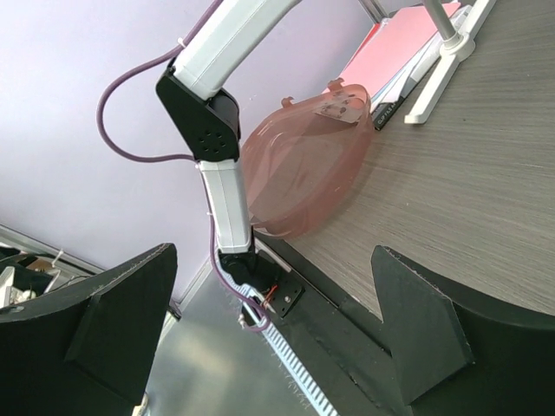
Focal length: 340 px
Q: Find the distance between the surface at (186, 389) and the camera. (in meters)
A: 0.723 m
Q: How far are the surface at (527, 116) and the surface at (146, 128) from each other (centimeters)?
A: 75.4 cm
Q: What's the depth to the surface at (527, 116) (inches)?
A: 19.0 in
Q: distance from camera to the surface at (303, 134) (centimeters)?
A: 90.0 cm
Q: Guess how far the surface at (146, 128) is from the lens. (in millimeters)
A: 811 mm
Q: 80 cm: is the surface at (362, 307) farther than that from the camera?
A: nope
